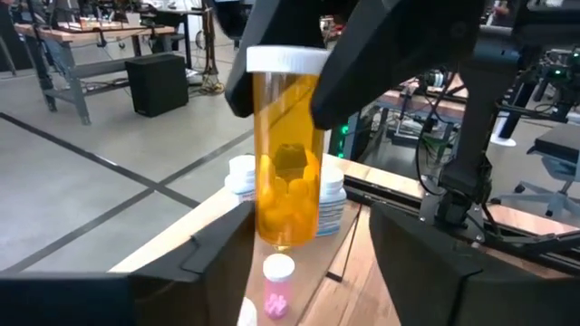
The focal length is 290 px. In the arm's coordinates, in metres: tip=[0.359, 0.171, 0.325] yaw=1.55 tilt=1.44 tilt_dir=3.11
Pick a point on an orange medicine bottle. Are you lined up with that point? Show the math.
Orange medicine bottle: at (287, 163)
Spot straight below the gripper: (319, 216)
Error right in the image ≈ -0.013 m
Error up in the image ≈ 0.002 m
Image right, in the arm's axes = (cos(yaw), sin(yaw)) = (cos(1.55), sin(1.55)) = (0.021, 1.000)
Image up, in the arm's axes = (-sin(yaw), cos(yaw)) = (-1.000, 0.021)
Move = error right × image right + error up × image up = -0.013 × (0.021, 1.000) + 0.002 × (-1.000, 0.021) = (-0.002, -0.013) m
Goal = tip + move = (0.359, 0.171) + (-0.002, -0.013) = (0.357, 0.158) m
Distance to move = √((-0.002)² + (-0.013)²) = 0.013 m
Lined up (within 0.02 m)? 0.013 < 0.02, so yes
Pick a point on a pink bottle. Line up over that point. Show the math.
Pink bottle: at (276, 281)
Spot straight below the gripper: (319, 216)
Error right in the image ≈ -0.015 m
Error up in the image ≈ 0.090 m (as if seen from straight overhead; perspective puts the point's pixel below the landing spot)
Image right, in the arm's axes = (cos(yaw), sin(yaw)) = (cos(1.55), sin(1.55)) = (0.021, 1.000)
Image up, in the arm's axes = (-sin(yaw), cos(yaw)) = (-1.000, 0.021)
Move = error right × image right + error up × image up = -0.015 × (0.021, 1.000) + 0.090 × (-1.000, 0.021) = (-0.090, -0.013) m
Goal = tip + move = (0.359, 0.171) + (-0.090, -0.013) = (0.269, 0.158) m
Distance to move = √((-0.090)² + (-0.013)²) = 0.091 m
Lined up already (within 0.02 m)? 0.091 ≥ 0.02, so no
